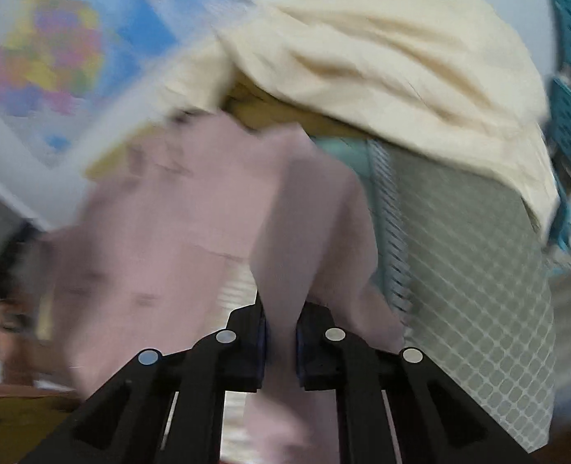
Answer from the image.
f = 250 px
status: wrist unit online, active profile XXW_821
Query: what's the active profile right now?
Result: the active profile is XXW_821.
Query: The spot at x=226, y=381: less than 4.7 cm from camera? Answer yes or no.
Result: no
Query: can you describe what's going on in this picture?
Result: a black gripper reaches in from the bottom, with a dusty pink piece of cloth bunched up at its fingers. more of the pink cloth is spread out on the left, with cream fabric along the top and a grey-green quilted surface on the right. the upper left is a blurry patch of blue with some pink and yellow.
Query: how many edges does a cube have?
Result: a cube has 12 edges.
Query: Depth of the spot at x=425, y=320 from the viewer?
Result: 13.9 cm
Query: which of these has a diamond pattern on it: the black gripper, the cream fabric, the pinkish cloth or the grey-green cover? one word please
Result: cover
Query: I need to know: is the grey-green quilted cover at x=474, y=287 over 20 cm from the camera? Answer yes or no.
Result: no
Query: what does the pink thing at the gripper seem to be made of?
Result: soft fabric
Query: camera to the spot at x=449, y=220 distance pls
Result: 17.0 cm
